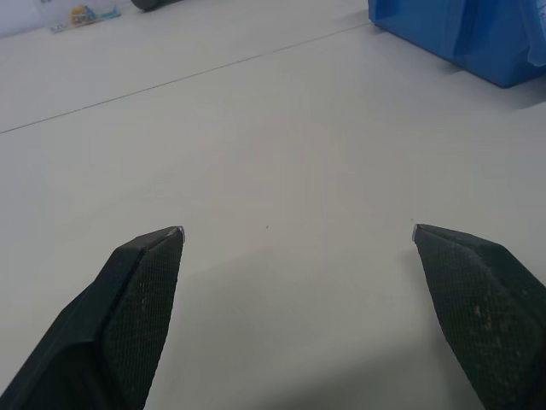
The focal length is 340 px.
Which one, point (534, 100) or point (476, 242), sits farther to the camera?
point (534, 100)

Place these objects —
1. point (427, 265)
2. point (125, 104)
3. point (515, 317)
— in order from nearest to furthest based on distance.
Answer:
point (515, 317), point (427, 265), point (125, 104)

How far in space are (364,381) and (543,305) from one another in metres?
0.049

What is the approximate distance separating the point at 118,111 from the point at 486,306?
258 mm

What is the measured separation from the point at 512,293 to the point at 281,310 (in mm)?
64

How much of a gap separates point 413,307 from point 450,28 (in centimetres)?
17.3

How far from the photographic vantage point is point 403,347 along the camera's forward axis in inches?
3.70

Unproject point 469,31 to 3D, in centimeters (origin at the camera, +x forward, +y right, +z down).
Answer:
(18.2, 10.8, -9.6)

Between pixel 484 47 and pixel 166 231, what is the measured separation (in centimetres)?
19.3

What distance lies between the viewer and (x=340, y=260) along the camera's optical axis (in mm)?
118

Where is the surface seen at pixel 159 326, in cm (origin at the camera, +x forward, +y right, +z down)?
(8.0, -2.7, 2.9)

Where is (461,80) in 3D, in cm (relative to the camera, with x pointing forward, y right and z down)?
(19.1, 10.8, -7.2)

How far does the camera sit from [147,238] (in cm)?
8.6

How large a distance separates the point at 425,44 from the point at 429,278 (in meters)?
0.198

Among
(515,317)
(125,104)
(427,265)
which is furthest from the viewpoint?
(125,104)

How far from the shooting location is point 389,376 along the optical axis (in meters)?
0.090

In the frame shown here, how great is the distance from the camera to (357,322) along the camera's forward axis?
102 millimetres

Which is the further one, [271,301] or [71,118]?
[71,118]

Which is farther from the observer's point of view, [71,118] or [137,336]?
[71,118]

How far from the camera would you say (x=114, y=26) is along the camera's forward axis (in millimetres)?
465

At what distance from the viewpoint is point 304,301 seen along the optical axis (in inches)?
4.29

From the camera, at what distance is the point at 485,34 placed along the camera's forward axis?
17.6cm

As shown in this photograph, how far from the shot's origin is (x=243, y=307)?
0.351ft
